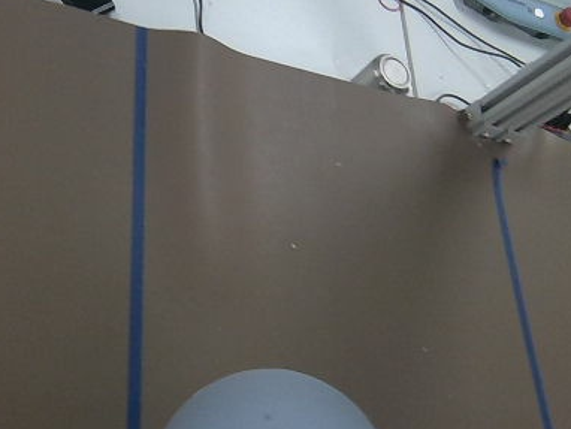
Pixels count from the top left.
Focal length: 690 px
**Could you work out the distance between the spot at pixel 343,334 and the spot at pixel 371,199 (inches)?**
5.5 inches.

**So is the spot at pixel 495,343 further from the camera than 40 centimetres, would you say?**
Yes.

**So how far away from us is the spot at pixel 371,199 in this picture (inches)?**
26.1 inches.

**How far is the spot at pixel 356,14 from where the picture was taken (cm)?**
92.0 centimetres.

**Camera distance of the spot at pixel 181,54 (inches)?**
24.2 inches.

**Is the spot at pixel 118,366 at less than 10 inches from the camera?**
No.

